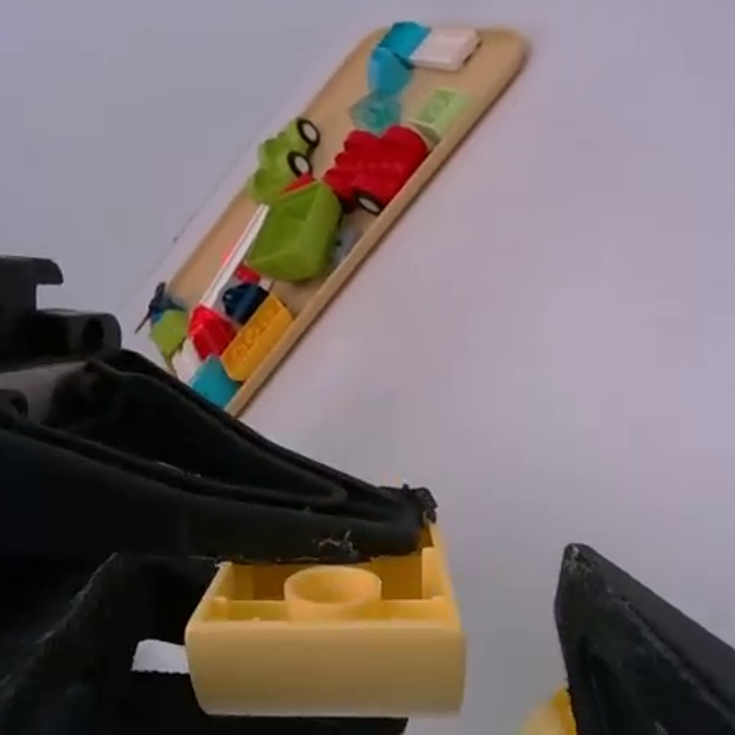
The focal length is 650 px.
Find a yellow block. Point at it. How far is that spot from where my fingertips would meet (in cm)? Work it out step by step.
Where the fingertips would meet: pixel (346, 584), depth ≈ 9.5 cm
Yellow block: pixel (327, 666), depth ≈ 7.2 cm
Forward = object depth - fingertip depth = 7.2 - 9.5 = -2.3 cm
Right of the fingertips ≈ -0.2 cm
Down from the fingertips ≈ 0.1 cm
Total distance = sqrt(forward^2 + right^2 + down^2) = sqrt((-2.3)^2 + (-0.2)^2 + 0.1^2) = 2.3 cm
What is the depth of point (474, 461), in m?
0.30
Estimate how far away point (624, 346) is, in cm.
27.9
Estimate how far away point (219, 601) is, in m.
0.08
